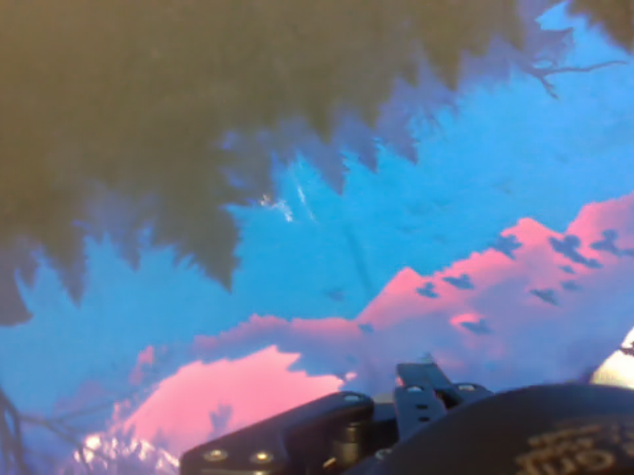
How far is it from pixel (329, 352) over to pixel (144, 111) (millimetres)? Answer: 185 mm
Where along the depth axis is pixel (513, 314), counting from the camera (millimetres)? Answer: 353 mm
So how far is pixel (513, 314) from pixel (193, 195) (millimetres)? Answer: 204 mm
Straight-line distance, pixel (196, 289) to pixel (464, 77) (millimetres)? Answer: 208 mm
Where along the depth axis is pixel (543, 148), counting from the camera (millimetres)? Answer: 360 mm
